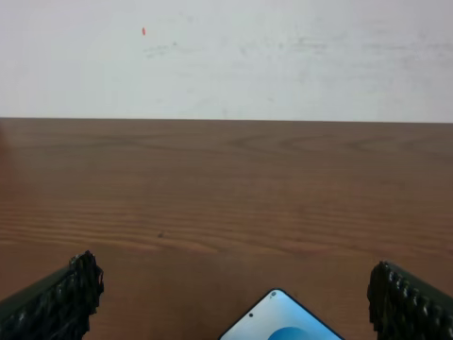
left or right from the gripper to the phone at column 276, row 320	right
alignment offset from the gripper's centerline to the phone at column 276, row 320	3.5 cm to the right, then 14.5 cm down
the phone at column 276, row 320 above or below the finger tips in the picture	below
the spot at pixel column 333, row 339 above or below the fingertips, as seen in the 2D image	below
